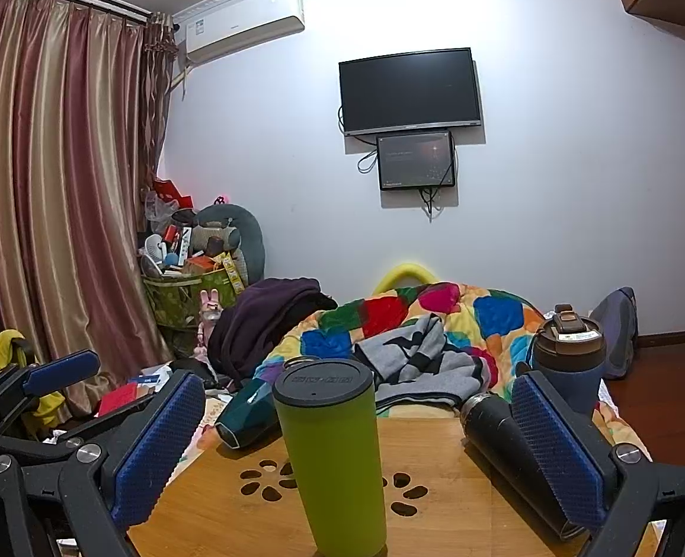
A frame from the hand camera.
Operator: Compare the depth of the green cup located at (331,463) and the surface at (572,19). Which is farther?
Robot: The surface at (572,19)
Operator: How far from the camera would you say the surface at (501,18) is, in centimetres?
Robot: 153.7 centimetres
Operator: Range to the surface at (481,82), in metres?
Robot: 1.677 metres
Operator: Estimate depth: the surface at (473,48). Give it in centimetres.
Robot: 163.9 centimetres
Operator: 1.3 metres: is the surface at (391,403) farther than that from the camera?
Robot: No
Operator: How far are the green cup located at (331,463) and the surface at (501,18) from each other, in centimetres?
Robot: 225.2 centimetres
